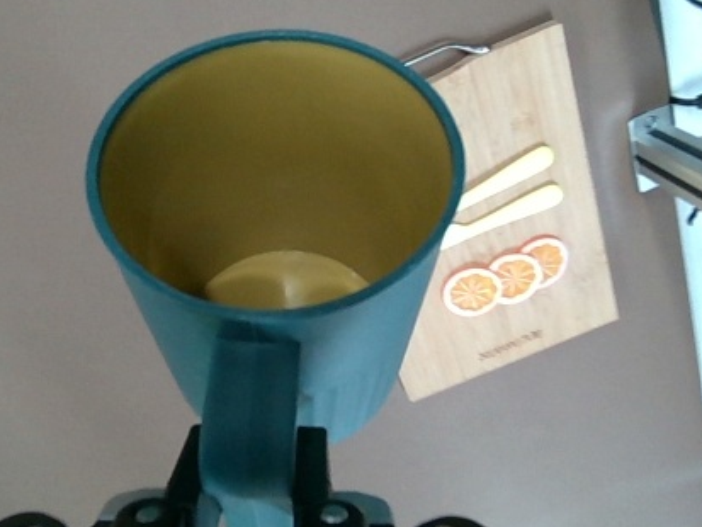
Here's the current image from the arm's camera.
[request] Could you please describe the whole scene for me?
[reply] A gripper at the bottom of the view is holding a blue-teal mug with a yellowish inside by its handle. Behind it, a light wooden board with two cream-coloured knives or spreaders and three orange slices on it lies on a plain greyish surface. Part of a metal frame can be seen at the right edge.
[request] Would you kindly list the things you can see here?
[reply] I can see a mug, a gripper, a wooden board with pale utensil shapes and orange slices on it, and part of a metal frame.
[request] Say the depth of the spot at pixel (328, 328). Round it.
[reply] About 13 centimeters
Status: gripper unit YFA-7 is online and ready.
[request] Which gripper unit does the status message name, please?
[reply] The status message names gripper unit YFA-7.
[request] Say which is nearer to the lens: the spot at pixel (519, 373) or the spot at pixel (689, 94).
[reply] The spot at pixel (689, 94)
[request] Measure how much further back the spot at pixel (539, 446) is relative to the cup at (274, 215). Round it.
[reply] About 61 centimeters
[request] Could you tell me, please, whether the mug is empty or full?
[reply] The mug looks empty.
